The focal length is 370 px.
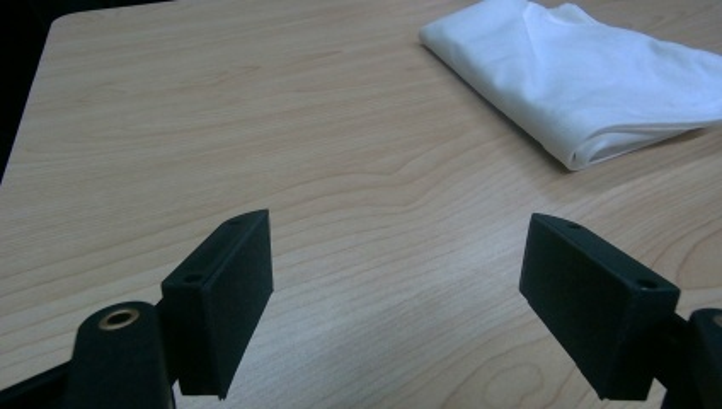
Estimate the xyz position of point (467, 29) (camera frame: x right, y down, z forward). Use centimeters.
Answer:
(8.3, -13.7, 28.8)

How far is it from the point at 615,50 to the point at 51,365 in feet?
1.213

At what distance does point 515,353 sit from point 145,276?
6.21 inches

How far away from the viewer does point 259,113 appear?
0.829 feet

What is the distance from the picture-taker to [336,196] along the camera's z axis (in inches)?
7.78

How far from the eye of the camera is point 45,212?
0.189 m

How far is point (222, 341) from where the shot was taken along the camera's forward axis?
0.231 ft

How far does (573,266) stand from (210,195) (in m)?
0.174

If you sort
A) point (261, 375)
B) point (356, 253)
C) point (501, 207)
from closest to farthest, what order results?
1. point (261, 375)
2. point (356, 253)
3. point (501, 207)

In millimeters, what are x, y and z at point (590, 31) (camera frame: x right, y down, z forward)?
(183, -139, 293)

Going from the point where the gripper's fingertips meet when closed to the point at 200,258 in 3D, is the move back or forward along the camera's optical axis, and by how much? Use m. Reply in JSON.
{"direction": "back", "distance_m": 0.039}

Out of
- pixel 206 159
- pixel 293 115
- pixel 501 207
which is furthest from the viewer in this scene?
pixel 293 115

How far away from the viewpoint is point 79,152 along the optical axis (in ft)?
0.734

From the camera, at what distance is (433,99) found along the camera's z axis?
0.874 ft

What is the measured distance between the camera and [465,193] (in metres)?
0.200

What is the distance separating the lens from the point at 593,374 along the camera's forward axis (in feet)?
0.241

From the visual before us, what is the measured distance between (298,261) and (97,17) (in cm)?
38.1

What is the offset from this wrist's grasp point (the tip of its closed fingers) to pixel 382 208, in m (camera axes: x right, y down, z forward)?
(0.001, -0.006, 0.078)

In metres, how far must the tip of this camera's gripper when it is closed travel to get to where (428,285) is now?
0.058

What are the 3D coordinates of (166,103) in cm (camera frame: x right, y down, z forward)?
(-13.9, -7.3, 26.2)

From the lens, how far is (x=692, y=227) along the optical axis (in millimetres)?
184

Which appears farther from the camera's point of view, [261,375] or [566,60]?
[566,60]

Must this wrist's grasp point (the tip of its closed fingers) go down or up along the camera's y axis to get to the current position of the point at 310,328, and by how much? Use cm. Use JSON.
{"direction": "down", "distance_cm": 4.1}

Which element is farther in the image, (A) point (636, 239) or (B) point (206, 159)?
(B) point (206, 159)

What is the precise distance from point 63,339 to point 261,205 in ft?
0.317

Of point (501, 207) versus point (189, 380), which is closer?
point (189, 380)

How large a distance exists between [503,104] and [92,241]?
0.244 m
